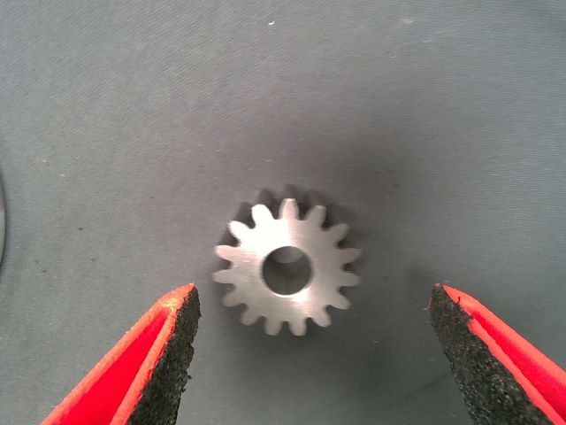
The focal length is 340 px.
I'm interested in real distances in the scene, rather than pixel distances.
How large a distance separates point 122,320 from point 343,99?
0.115 meters

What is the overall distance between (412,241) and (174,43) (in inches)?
4.14

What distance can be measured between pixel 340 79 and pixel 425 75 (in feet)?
0.093

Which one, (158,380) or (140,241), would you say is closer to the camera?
(158,380)

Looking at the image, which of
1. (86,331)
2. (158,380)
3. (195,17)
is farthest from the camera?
(86,331)

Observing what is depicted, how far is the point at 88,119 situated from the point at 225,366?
0.104m

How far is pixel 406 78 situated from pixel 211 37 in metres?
0.065

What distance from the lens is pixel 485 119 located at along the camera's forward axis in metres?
0.115

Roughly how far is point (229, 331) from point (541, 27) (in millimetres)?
150

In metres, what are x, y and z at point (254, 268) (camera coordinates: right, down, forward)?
(-0.009, 0.014, 0.099)

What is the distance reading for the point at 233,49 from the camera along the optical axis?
0.110 metres

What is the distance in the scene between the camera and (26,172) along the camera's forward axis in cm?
11.7

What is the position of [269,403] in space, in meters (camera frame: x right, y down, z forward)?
(-0.007, 0.075, 0.139)

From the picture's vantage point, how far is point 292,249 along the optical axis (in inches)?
4.89

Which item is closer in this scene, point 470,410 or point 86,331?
point 470,410

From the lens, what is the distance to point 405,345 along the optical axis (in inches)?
5.24

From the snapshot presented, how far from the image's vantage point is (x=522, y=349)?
6.9cm

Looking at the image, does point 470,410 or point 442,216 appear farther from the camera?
point 442,216

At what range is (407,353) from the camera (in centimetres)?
13.4

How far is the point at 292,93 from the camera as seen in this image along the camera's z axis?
112 millimetres

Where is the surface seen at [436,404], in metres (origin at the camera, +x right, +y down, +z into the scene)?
(0.062, 0.076, 0.139)

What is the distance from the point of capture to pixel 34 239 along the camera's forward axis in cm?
12.3

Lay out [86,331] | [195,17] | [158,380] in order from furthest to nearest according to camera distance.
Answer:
[86,331] > [195,17] > [158,380]
